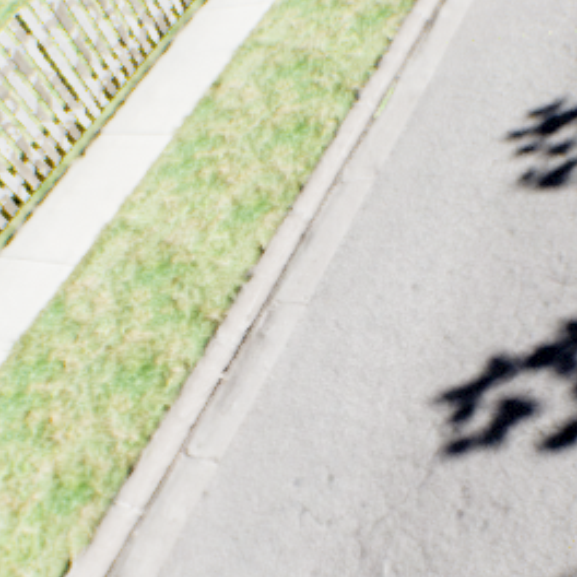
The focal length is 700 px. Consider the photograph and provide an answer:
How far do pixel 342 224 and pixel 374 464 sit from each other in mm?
2211

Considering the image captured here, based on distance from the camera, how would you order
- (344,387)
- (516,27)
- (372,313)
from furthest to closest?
(516,27)
(372,313)
(344,387)

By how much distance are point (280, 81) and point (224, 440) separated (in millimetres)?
3989

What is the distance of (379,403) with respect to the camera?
4.33m

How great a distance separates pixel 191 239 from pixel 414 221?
1929 millimetres

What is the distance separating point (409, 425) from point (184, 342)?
1930 mm

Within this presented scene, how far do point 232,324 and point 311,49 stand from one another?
352cm

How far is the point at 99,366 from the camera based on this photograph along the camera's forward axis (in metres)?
5.48

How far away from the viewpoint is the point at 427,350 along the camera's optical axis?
14.6 feet

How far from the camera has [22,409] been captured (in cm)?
550

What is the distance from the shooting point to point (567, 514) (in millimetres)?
3380

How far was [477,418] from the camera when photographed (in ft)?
13.0

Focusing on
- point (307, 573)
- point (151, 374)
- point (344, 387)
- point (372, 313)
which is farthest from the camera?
point (151, 374)

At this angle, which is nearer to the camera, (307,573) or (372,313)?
(307,573)

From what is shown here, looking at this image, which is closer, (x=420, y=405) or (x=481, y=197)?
(x=420, y=405)

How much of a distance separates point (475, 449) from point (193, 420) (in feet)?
6.50

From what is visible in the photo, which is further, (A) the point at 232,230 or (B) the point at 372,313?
(A) the point at 232,230

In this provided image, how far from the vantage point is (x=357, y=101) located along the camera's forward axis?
254 inches

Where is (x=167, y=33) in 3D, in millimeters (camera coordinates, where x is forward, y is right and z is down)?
(9345, -1473, -3104)

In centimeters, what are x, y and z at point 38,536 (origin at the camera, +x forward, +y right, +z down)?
(458, -164, 166)

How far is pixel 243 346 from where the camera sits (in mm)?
5163

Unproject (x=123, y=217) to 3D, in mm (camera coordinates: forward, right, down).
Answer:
(6741, -1504, -614)

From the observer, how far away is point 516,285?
14.8ft
